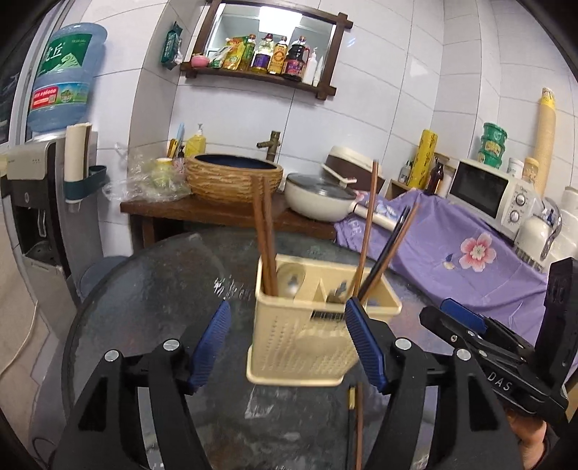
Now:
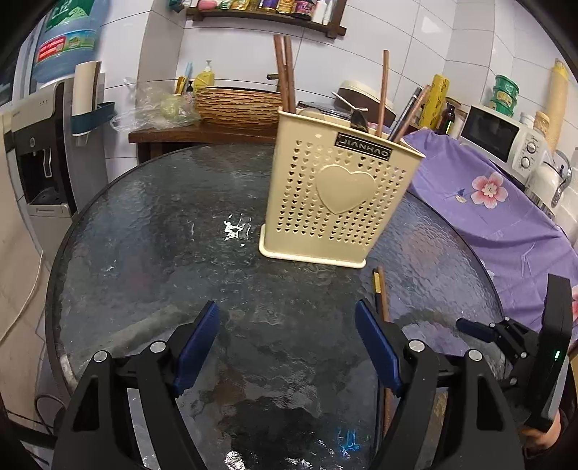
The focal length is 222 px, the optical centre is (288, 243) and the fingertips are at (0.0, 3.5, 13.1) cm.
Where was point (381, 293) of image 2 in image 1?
[356, 408]
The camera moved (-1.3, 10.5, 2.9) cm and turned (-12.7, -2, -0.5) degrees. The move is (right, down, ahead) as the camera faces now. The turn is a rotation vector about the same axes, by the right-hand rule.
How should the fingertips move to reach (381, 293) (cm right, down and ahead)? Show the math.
In image 1: (356, 408)
Lens distortion: too large to triangulate
Estimated depth: about 23.6 cm
Right of the camera: about 10.7 cm
Down from the camera: about 5.8 cm
Offset = (right, down, depth) - fingertips = (10.7, 5.8, 23.6) - (0.0, 3.5, 13.1) = (10.7, 2.3, 10.5) cm
Would closing now pinch that exact spot? no
